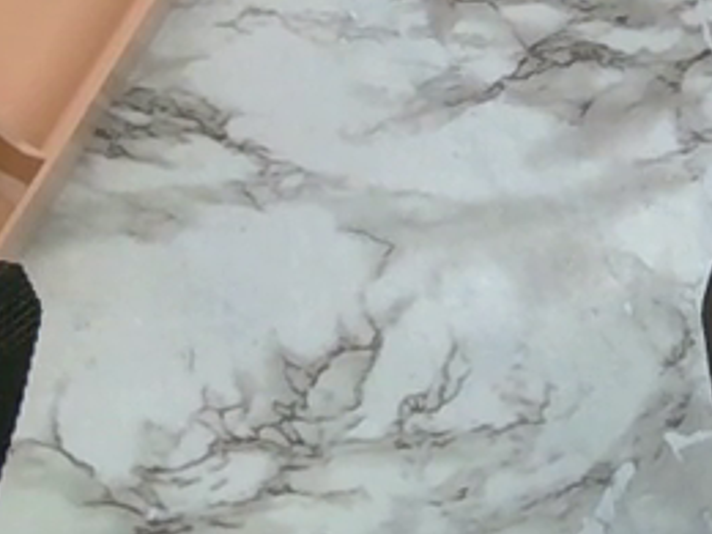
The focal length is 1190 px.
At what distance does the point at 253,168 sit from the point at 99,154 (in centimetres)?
4.5

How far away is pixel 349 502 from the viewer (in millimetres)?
347

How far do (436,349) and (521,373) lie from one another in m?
0.03

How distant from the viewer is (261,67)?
36.5 centimetres

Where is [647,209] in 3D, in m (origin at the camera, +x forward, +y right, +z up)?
(0.385, 0.096, 0.019)

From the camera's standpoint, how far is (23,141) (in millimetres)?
321

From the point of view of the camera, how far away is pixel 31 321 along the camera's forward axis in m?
0.15

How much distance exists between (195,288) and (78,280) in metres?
0.03

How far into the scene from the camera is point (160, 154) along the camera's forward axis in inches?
13.90

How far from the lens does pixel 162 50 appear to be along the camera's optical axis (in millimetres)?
359

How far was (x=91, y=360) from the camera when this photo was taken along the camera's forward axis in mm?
339

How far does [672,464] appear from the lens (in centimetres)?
37.1

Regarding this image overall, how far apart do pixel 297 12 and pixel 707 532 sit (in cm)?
20.6

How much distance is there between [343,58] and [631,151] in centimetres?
10.1

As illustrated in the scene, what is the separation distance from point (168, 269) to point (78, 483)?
0.207 ft

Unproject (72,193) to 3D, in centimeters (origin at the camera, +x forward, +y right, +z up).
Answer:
(34.5, -8.1, 2.2)

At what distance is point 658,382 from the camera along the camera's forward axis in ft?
1.23

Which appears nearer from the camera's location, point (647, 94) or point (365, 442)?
point (365, 442)

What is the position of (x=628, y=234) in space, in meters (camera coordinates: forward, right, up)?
(0.383, 0.089, 0.011)

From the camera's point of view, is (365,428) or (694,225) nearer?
(365,428)
